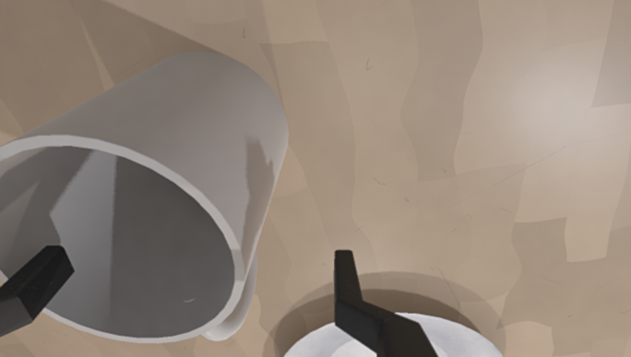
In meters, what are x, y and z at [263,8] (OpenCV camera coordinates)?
(-0.024, -0.078, 0.166)

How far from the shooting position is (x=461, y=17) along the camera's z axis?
16.2cm

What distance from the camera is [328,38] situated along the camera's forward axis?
17.1 cm

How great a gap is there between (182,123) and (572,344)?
1.055 ft

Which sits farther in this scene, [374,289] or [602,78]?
[374,289]

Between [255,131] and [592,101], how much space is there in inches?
6.63

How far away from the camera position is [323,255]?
0.242 m

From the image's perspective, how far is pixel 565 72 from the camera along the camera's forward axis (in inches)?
6.71

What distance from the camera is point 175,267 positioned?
0.165 m

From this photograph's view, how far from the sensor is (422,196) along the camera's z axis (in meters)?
0.213

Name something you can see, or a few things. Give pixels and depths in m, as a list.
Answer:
- plate [448, 339]: 0.261 m
- mug [134, 211]: 0.179 m

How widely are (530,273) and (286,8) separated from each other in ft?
0.737

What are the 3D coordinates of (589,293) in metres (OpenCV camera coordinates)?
(0.190, 0.080, 0.244)

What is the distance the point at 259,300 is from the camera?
26.9 cm

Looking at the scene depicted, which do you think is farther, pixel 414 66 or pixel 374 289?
pixel 374 289

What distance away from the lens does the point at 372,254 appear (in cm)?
23.9

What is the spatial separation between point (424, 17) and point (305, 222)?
0.440 ft
